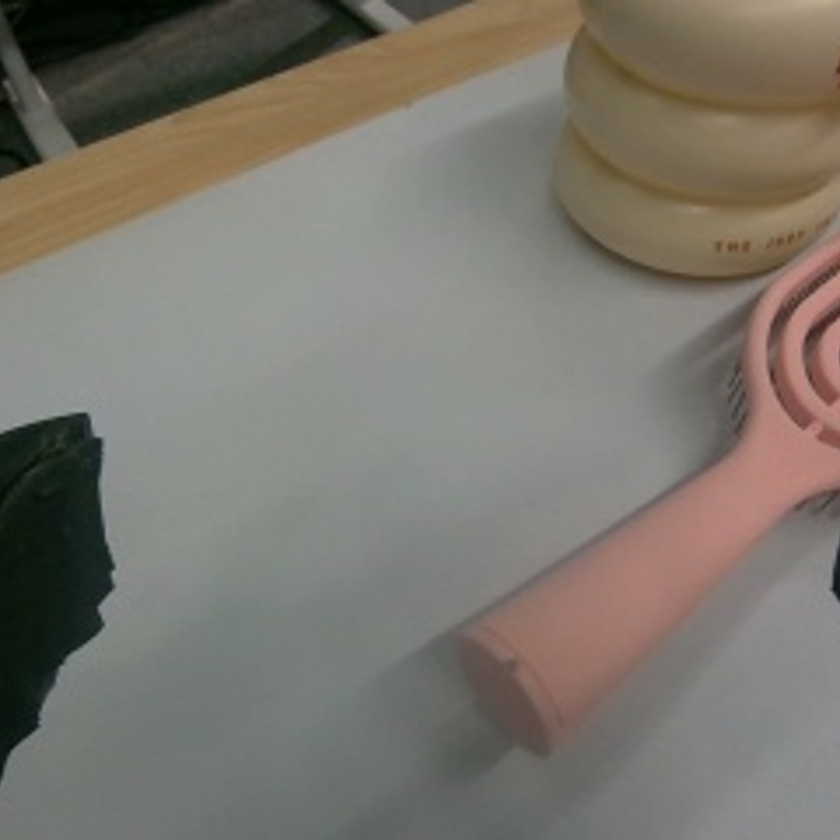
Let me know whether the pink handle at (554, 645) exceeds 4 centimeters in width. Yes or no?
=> No.
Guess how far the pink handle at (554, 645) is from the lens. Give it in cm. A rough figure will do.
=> 15 centimeters.
